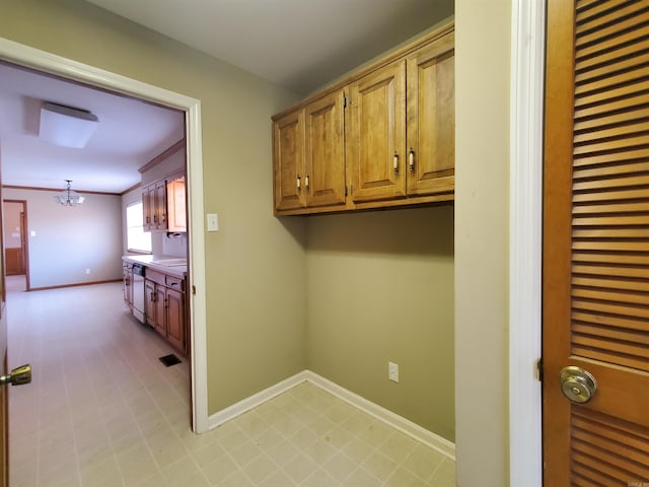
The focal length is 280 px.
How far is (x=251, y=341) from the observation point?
2.05 meters

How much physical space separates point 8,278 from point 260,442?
33.8ft

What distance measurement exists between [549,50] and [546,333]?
2.46 feet

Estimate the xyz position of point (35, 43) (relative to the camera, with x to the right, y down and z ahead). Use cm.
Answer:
(-128, -89, 123)

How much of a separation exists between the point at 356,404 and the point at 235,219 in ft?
5.24

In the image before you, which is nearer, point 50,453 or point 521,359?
point 521,359

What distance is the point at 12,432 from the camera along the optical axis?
180 cm

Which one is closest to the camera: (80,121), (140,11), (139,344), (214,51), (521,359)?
(521,359)

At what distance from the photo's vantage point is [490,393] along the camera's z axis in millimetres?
829

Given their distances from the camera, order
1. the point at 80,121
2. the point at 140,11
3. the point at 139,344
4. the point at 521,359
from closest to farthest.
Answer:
the point at 521,359
the point at 140,11
the point at 80,121
the point at 139,344

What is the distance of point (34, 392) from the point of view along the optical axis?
2.27m

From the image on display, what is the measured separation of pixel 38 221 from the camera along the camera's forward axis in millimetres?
6336

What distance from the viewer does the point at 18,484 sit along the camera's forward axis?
141cm

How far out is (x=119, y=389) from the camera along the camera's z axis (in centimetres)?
232

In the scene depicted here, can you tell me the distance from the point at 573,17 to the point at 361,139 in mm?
967

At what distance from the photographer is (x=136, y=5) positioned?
138cm

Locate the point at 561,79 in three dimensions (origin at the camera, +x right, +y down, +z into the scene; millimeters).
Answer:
(605, -419, 708)

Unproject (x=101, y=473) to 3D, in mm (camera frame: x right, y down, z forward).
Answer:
(-1197, 1235, 1488)

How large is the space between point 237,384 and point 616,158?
2209mm

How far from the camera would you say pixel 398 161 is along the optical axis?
1.40 m

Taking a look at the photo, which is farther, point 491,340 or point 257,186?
point 257,186

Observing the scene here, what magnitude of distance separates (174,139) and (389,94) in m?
2.87

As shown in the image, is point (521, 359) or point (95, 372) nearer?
point (521, 359)
